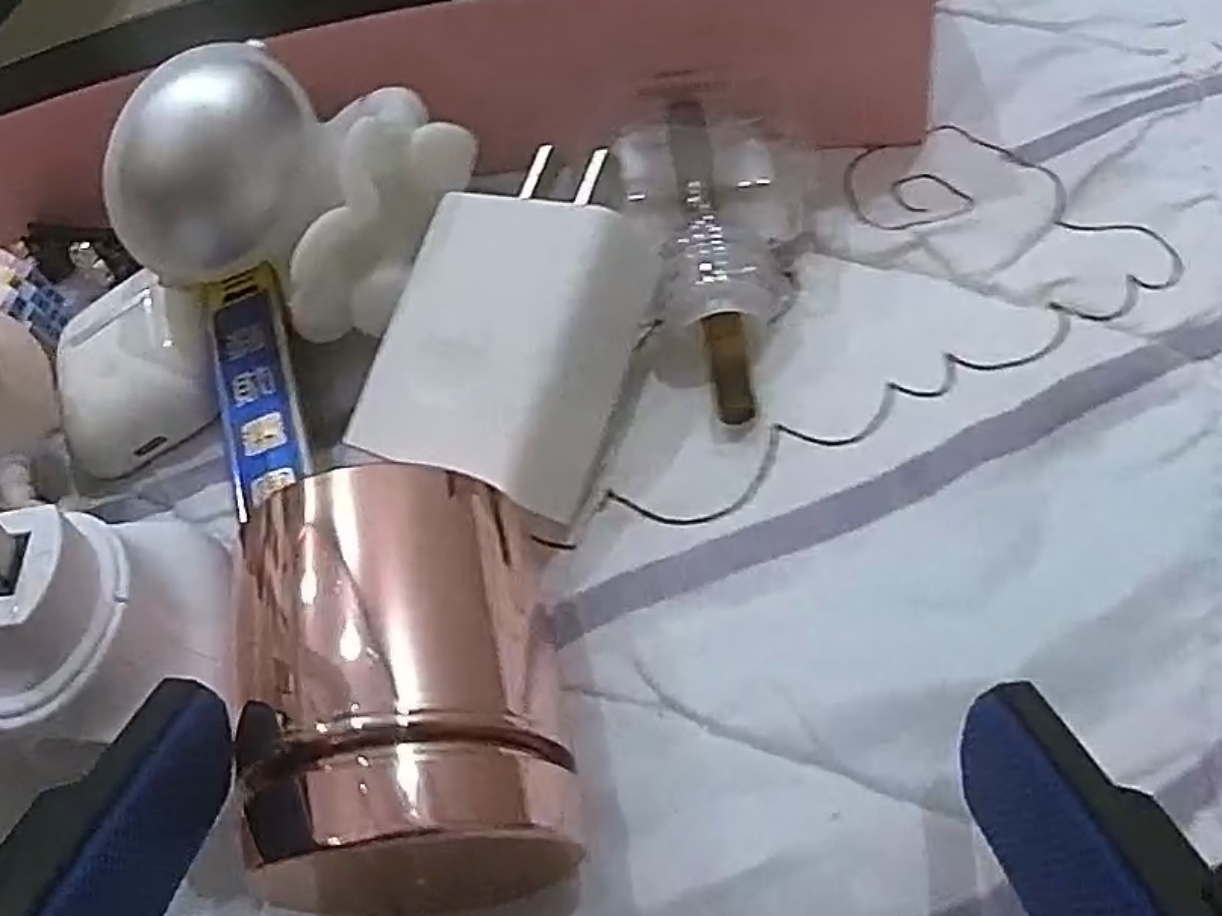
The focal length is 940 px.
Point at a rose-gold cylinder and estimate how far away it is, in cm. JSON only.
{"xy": [402, 754], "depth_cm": 10.1}
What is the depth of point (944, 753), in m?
0.12
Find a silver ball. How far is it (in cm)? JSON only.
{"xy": [209, 152], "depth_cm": 15.2}
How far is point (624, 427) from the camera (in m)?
0.16
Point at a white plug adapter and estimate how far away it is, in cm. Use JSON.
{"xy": [520, 323], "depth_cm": 14.6}
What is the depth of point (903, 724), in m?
0.12
